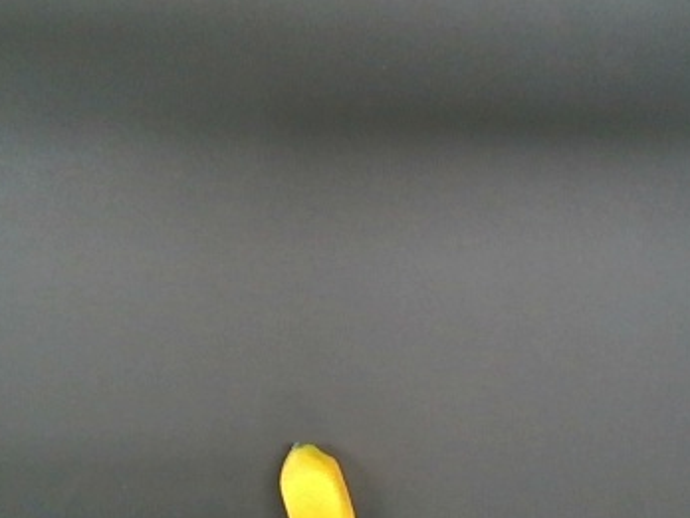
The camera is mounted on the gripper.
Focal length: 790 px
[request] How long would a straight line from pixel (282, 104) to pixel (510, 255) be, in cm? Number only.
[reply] 20.5
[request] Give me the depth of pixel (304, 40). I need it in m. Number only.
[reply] 0.597
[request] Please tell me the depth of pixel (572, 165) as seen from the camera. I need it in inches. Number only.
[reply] 23.1
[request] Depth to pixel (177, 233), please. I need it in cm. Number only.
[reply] 60.3
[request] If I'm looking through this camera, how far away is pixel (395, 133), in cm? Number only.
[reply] 59.4
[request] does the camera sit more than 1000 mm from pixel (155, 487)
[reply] No.
